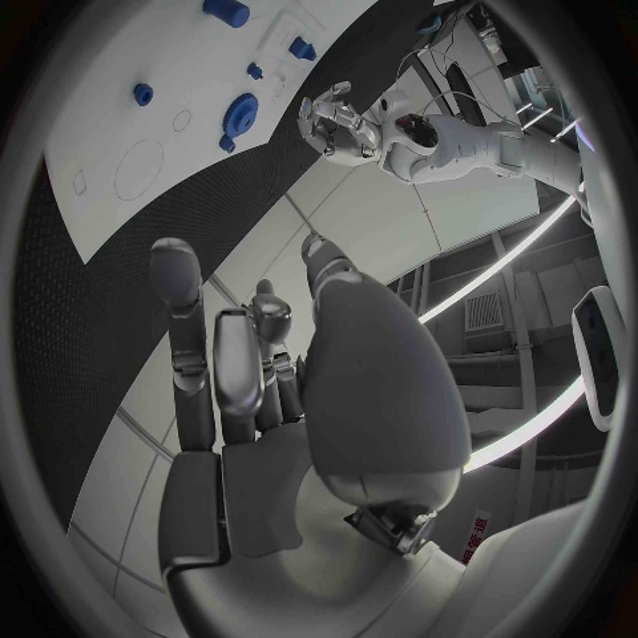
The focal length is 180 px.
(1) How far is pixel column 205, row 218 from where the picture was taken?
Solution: 0.36 metres
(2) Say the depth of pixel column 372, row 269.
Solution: 1.52 metres
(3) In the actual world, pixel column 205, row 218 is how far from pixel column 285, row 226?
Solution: 1.08 metres
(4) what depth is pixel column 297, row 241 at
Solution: 1.38 metres
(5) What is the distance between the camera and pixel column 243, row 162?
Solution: 0.33 metres
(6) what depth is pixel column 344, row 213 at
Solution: 1.37 metres
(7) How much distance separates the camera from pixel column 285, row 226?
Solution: 1.36 metres
